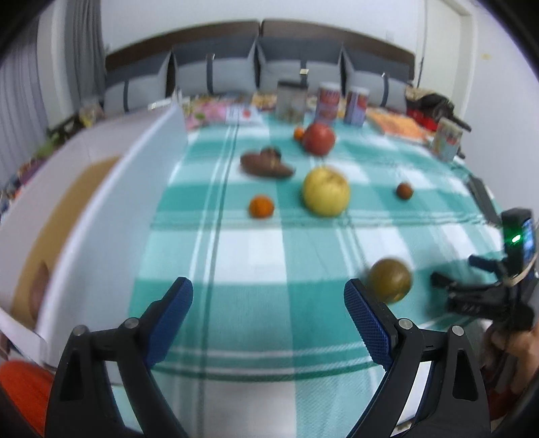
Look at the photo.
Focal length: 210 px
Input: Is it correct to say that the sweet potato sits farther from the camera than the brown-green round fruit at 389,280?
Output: Yes
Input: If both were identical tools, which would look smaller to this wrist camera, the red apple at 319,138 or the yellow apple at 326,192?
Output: The red apple
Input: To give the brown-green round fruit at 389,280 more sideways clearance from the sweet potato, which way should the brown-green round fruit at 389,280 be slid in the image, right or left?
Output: Right
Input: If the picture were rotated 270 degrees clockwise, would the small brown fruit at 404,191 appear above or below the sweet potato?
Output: Above
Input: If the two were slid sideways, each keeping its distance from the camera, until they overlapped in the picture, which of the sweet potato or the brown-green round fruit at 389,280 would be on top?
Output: The brown-green round fruit
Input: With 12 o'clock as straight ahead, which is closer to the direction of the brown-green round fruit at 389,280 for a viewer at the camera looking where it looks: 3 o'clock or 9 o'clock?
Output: 3 o'clock
